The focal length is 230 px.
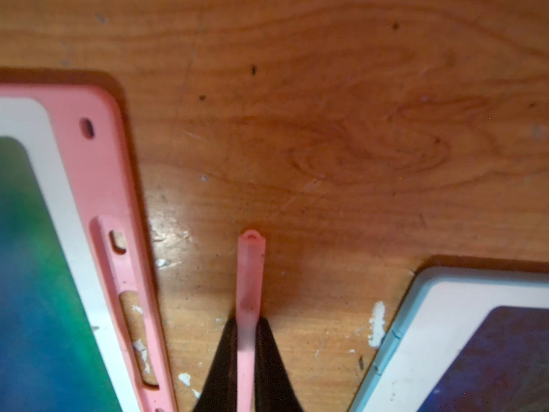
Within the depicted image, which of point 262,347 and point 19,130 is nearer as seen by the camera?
point 19,130

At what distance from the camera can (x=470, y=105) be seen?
0.217ft

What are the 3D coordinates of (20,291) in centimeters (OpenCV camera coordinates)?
(-9.2, 2.9, 7.4)

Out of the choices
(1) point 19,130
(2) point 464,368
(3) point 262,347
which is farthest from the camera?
(2) point 464,368

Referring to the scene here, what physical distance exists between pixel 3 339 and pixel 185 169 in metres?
0.105

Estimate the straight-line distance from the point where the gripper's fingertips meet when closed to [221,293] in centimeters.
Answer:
2.3

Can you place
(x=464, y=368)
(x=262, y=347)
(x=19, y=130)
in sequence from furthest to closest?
(x=464, y=368), (x=262, y=347), (x=19, y=130)

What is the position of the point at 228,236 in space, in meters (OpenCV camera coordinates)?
(-0.016, 0.009, 0.076)

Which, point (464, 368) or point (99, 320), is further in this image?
point (464, 368)

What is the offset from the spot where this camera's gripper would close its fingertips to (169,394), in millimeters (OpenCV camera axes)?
(-40, 35, 11)

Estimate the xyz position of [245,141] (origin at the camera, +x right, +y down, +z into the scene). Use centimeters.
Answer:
(-0.8, -1.7, 6.3)

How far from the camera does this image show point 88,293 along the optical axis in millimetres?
77

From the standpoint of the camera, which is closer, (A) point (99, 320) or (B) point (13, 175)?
(B) point (13, 175)

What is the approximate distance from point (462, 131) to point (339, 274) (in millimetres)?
54

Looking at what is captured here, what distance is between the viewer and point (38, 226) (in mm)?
64

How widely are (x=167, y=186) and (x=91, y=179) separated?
0.82 inches

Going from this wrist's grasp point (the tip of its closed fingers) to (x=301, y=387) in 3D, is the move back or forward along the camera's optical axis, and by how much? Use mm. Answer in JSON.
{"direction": "forward", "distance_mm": 21}

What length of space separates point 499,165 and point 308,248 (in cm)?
5.9

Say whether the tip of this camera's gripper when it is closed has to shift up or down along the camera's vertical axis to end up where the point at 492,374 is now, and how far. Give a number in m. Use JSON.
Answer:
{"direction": "down", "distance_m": 0.019}

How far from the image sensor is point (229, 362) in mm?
71

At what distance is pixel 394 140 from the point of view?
2.68 inches

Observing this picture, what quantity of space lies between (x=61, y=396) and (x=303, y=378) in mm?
116

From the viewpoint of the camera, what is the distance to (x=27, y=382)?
0.094 m

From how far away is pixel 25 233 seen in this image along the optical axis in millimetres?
65

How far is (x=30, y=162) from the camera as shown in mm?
56

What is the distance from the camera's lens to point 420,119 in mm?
66
